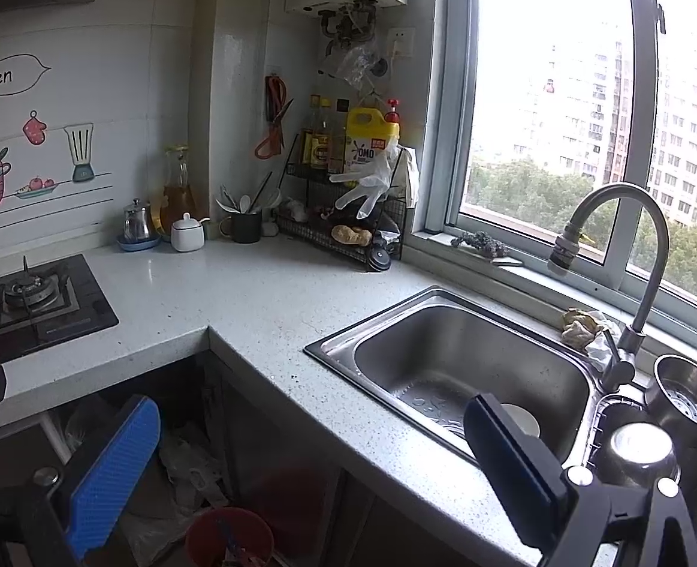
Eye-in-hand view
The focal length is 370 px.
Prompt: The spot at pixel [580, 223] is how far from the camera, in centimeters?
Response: Approximately 47.7 centimeters

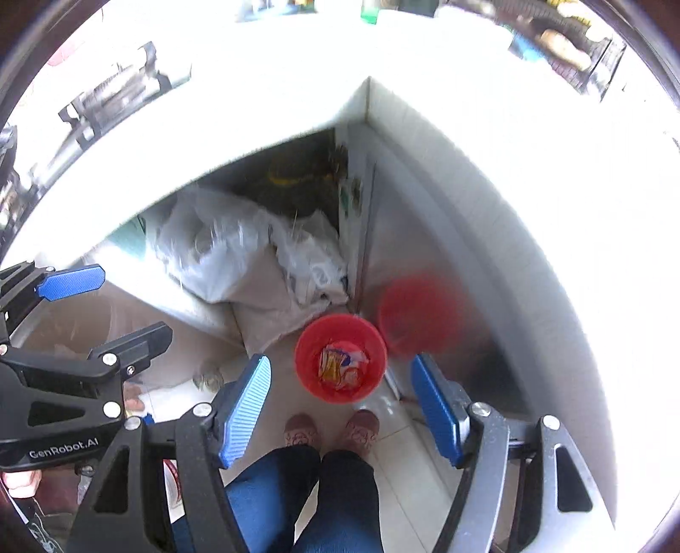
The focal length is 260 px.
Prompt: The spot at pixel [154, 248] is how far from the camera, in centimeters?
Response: Approximately 36.4 centimeters

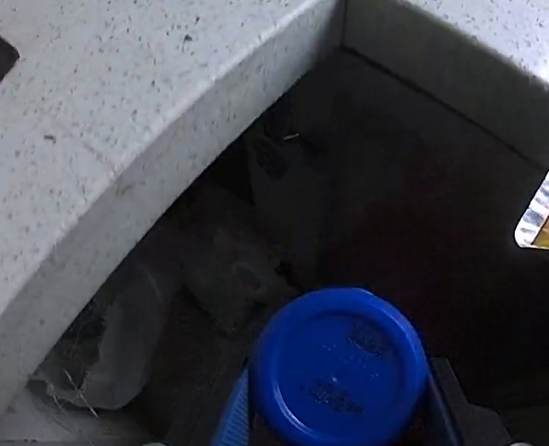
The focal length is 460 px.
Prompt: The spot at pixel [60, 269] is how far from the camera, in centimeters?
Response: Approximately 16.3 centimeters

